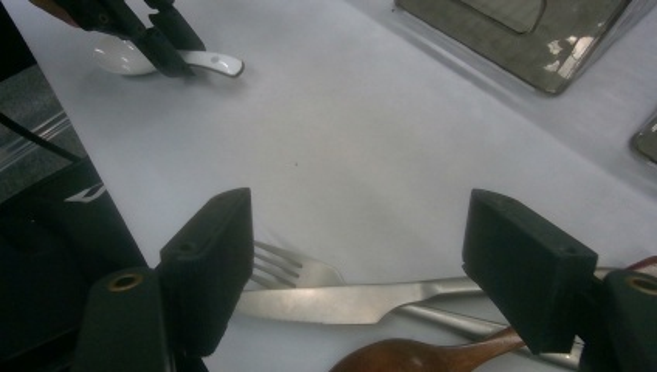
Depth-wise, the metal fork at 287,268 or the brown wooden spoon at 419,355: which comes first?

the brown wooden spoon

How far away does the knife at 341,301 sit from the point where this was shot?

175 mm

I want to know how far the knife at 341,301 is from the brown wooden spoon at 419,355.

44 mm

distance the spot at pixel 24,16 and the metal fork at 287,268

379 mm

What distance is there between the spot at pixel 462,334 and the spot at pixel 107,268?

251 mm

